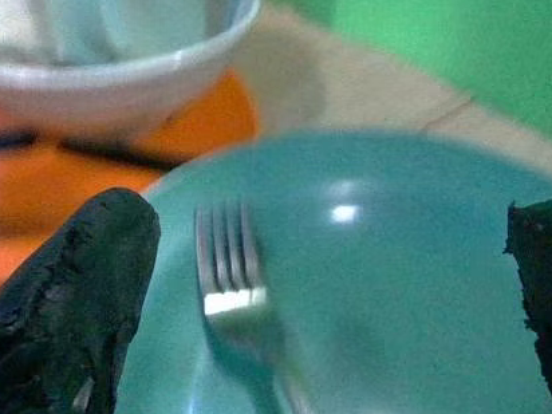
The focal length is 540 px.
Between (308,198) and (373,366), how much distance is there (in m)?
0.069

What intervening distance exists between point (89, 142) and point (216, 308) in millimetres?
110

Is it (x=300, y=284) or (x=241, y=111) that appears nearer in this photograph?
(x=300, y=284)

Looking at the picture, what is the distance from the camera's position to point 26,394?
6.4 centimetres

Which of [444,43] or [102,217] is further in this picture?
[444,43]

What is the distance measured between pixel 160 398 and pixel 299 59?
9.57 inches

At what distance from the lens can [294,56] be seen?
0.351 m

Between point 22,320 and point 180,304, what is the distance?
122 mm

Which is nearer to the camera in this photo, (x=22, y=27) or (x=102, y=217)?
(x=102, y=217)

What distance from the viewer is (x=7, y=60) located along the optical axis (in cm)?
26.5

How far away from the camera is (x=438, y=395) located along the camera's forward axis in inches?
6.79

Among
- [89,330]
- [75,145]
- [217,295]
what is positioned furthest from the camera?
[75,145]

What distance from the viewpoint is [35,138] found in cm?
26.1

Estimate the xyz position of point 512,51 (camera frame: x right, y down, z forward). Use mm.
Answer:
(128, -84, 286)

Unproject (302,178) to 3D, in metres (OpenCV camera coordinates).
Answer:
(0.011, -0.011, 0.218)

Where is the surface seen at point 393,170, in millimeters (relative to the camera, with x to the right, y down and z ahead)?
(48, -15, 221)

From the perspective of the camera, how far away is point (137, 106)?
0.213 m

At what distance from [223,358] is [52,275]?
0.116 meters

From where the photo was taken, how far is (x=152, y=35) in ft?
0.776

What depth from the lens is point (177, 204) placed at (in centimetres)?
20.0

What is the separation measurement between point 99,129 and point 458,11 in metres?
0.206

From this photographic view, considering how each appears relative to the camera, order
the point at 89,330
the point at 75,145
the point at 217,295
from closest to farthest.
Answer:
the point at 89,330
the point at 217,295
the point at 75,145

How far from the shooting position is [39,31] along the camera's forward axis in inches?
11.11
